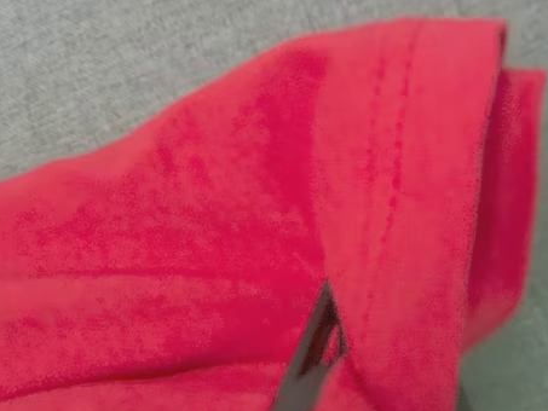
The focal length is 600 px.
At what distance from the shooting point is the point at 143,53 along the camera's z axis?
0.448ft

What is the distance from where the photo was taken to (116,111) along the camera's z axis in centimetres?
13.7

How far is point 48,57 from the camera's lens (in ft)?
0.476

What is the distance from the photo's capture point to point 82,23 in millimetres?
143

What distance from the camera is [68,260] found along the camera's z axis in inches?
4.95

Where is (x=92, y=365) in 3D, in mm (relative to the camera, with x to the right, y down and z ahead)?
(-35, 31, 118)

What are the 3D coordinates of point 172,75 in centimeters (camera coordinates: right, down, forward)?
(-2.1, -2.7, 13.3)

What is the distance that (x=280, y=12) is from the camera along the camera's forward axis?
0.415 ft

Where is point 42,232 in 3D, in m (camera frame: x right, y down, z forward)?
(-0.046, 0.006, 0.126)

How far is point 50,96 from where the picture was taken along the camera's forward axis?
144 millimetres

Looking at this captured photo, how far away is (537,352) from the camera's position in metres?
0.102

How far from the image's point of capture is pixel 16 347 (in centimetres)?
12.2
